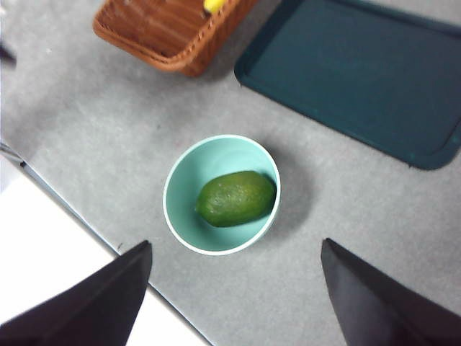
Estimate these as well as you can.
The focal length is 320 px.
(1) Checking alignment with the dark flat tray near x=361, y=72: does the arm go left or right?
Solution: Looks like right.
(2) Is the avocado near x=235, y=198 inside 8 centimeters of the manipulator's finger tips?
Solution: no
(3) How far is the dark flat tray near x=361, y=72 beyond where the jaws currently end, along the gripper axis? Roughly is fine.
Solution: 11 inches along the approach axis.
